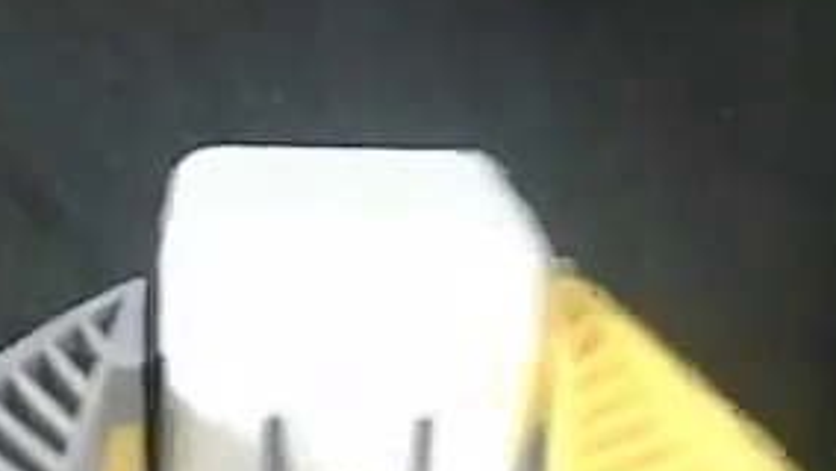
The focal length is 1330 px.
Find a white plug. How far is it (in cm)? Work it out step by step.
Pixel: (348, 295)
Endpoints: (163, 458), (519, 465)
Size in pixels = sqrt((519 - 163)**2 + (465 - 458)**2) = 356 px
Physical size ~ 3.1 cm
Depth = focal length * physical size / size in pixels = 1330 * 3.1 / 356 = 11.6 cm
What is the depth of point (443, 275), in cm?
11.2
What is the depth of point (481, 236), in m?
0.114
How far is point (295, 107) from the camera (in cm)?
25.3
